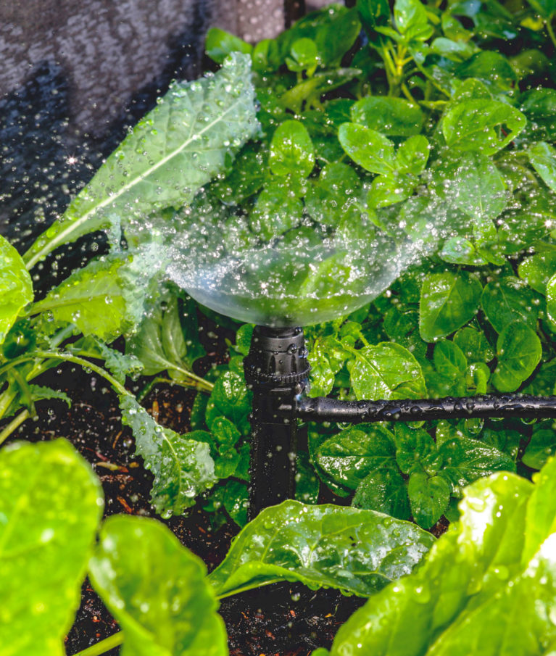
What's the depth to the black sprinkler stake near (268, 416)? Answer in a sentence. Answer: It's roughly 25.4 cm from the lens.
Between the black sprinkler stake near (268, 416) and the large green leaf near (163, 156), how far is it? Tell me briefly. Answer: Somewhere around 11.2 cm.
